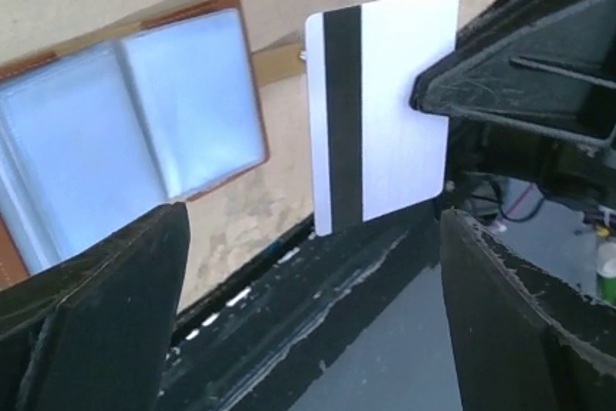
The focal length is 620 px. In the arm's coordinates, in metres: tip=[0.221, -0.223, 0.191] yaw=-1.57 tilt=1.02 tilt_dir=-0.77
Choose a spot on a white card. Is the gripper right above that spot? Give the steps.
White card: pixel (387, 112)
Spot straight below the gripper: (18, 125)
Error right in the picture ≈ 0.062 m
Error up in the picture ≈ 0.015 m
Picture right, in the arm's axes = (cos(yaw), sin(yaw)) = (cos(-1.57), sin(-1.57)) = (0.001, -1.000)
Picture up, in the arm's axes = (-sin(yaw), cos(yaw)) = (1.000, 0.001)
Move = error right · picture right + error up · picture up = 0.062 · (0.001, -1.000) + 0.015 · (1.000, 0.001) = (0.015, -0.062) m
New position = tip + move = (0.221, -0.223) + (0.015, -0.062) = (0.236, -0.285) m
Length of the move = √(0.015² + (-0.062)²) = 0.064 m
Lined up (within 0.02 m)? 0.064 ≥ 0.02, so no
